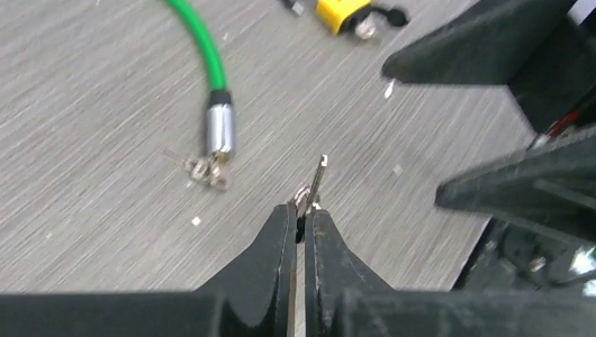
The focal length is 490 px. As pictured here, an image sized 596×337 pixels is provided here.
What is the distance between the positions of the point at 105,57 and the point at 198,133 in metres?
0.095

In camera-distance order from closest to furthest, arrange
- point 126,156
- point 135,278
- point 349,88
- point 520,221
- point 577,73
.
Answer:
point 520,221
point 577,73
point 135,278
point 126,156
point 349,88

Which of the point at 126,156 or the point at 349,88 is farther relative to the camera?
the point at 349,88

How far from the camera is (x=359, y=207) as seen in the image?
40.9 cm

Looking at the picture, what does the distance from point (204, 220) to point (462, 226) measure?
0.232m

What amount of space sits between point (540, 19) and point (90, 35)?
32.7 cm

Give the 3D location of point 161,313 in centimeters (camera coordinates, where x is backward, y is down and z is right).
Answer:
(-3.4, 1.0, -0.9)

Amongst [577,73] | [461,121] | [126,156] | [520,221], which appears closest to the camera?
[520,221]

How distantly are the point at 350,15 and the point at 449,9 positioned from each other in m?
0.164

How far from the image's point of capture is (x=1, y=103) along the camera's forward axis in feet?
1.126

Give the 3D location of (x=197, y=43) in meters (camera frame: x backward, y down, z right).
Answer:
(-0.420, -0.109, -0.087)

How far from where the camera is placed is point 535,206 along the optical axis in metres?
0.195

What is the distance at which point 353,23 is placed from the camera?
0.471 meters

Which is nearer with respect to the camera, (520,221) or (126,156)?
(520,221)

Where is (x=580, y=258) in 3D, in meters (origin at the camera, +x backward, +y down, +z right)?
(-0.455, 0.086, 0.269)

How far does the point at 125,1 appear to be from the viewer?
0.412m

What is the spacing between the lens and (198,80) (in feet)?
1.332

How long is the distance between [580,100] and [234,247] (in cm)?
24.2

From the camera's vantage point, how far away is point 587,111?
8.73 inches

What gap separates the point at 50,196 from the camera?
33.0cm

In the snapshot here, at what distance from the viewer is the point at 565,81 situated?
0.224 m

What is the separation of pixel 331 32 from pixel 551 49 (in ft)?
0.910

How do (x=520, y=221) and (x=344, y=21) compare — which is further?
(x=344, y=21)
